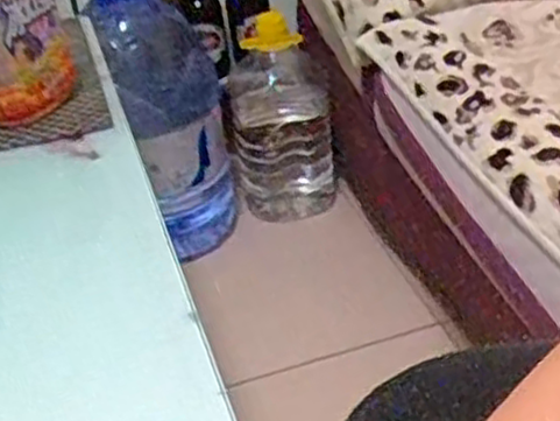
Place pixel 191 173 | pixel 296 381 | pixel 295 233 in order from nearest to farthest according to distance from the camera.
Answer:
pixel 296 381, pixel 191 173, pixel 295 233

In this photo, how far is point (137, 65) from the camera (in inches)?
49.85

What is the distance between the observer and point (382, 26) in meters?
1.075

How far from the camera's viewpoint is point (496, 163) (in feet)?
2.598

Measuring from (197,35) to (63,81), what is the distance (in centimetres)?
67.2

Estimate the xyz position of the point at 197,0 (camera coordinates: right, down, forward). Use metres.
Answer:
(-0.136, -0.346, 1.406)

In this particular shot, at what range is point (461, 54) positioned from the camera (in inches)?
38.21

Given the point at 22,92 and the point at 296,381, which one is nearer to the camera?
the point at 22,92

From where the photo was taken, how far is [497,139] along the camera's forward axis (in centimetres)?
83.0

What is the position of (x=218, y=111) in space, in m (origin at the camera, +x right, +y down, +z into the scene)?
(-0.096, -0.155, 1.325)

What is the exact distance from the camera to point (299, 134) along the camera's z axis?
1.341 m

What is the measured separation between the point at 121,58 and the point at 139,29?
67 millimetres

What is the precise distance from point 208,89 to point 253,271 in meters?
0.312

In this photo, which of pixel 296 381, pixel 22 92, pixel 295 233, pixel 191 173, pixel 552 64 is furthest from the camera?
pixel 295 233

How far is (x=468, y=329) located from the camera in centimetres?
121.6

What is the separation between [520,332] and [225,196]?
19.51 inches

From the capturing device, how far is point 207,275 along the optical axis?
1382 mm

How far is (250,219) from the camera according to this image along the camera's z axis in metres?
1.388

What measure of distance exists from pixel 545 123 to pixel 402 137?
0.344m

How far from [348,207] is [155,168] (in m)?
0.394

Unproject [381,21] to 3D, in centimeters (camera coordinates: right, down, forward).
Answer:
(13.0, -24.2, 107.8)

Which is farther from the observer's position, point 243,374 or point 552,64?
point 243,374
